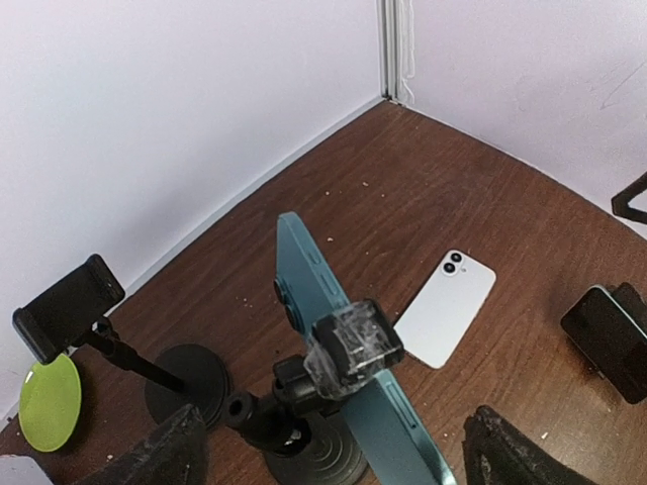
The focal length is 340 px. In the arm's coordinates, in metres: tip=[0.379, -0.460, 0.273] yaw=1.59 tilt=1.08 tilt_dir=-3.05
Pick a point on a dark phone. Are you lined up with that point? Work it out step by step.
Dark phone: pixel (608, 335)
Going straight down, the gripper lands at: (354, 448)
Gap right in the image: about 0.269 m
Gap up in the image: about 0.084 m
Image right, in the arm's axes = (cos(yaw), sin(yaw)) = (cos(1.59), sin(1.59)) = (-0.019, 1.000)
Image up, in the arm's axes = (-sin(yaw), cos(yaw)) = (-1.000, -0.019)
Move = gap right * image right + gap up * image up = 0.269 * (-0.019, 1.000) + 0.084 * (-1.000, -0.019) = (-0.089, 0.267) m
Target = tip + move = (0.379, -0.460) + (-0.089, 0.267) = (0.290, -0.193) m
Distance to move = sqrt((-0.089)^2 + 0.267^2) = 0.281 m
Lined up (within 0.02 m)? 0.281 >= 0.02, so no
